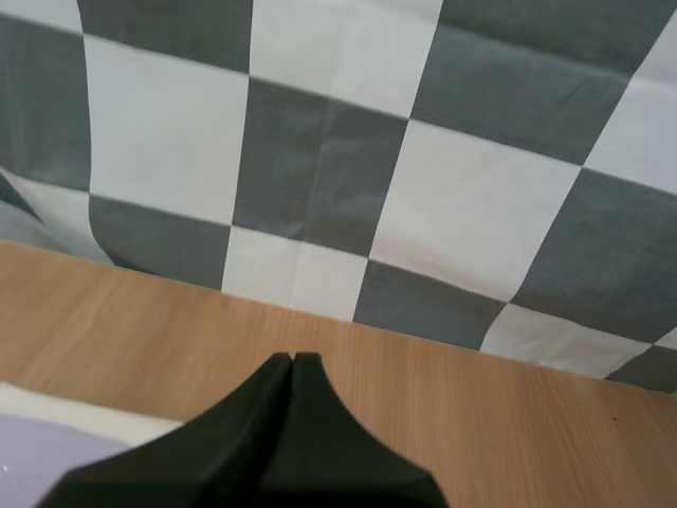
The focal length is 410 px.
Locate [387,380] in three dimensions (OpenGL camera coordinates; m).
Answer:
(0.048, -0.126, -0.423)

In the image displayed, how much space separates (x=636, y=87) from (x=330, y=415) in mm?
365

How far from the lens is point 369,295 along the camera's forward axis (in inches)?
18.22

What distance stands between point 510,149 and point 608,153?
78mm

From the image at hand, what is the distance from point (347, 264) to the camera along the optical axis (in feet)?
1.475

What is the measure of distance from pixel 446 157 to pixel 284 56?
6.71 inches

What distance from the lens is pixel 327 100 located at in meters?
0.374

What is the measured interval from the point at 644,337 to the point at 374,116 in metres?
0.355

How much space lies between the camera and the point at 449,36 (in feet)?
1.068

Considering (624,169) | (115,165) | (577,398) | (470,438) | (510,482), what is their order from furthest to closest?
(577,398), (115,165), (470,438), (510,482), (624,169)

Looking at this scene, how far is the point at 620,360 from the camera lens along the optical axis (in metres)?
0.451

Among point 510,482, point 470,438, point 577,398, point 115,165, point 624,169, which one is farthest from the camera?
point 577,398

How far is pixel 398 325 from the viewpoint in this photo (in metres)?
0.473

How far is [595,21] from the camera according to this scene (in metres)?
0.296

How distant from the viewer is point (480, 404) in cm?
42.2

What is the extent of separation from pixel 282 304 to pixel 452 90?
28.3cm

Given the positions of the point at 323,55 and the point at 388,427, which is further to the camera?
the point at 388,427

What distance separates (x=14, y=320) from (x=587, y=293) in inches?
21.93

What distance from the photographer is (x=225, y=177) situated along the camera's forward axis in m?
0.424

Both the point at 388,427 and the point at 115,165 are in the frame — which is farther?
the point at 115,165

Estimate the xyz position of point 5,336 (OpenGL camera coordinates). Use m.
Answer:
(-0.309, -0.072, -0.374)

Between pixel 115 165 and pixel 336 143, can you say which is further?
pixel 115 165

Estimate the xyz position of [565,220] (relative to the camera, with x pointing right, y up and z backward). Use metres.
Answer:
(0.206, 0.034, -0.373)
